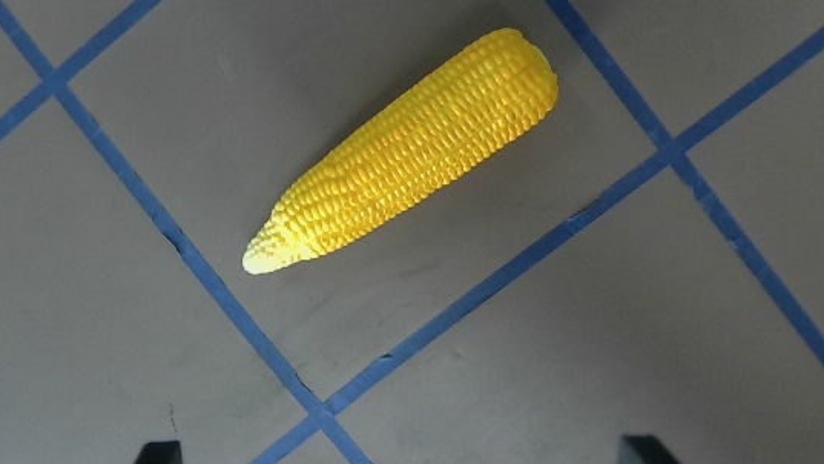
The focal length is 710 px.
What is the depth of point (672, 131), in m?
0.374
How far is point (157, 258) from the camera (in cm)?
40.1
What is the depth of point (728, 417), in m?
0.386
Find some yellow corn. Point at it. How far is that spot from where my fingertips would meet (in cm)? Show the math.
Where the fingertips would meet: pixel (393, 454), depth ≈ 16.0 cm
Yellow corn: pixel (468, 108), depth ≈ 33.7 cm
Forward = object depth − fingertip depth = 33.7 − 16.0 = 17.7 cm
Right of the fingertips ≈ 4.9 cm
Down from the fingertips ≈ -10.0 cm
Total distance = √(forward² + right² + down²) = √(17.7² + 4.9² + (-10.0)²) = 20.9 cm
